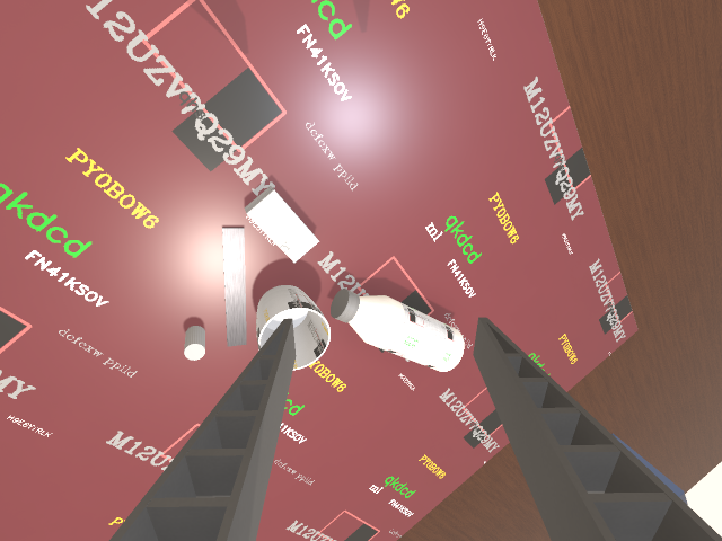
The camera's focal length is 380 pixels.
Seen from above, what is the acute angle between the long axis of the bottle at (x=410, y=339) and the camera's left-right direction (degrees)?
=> 34°
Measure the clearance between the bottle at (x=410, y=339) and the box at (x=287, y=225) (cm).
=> 5.4 cm
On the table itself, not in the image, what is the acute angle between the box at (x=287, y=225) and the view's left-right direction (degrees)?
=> 54°
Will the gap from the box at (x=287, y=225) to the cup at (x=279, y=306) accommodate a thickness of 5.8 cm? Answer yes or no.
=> no
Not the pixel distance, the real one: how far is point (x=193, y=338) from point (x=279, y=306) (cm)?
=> 8.3 cm
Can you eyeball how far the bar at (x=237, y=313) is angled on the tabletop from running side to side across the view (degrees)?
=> 84°
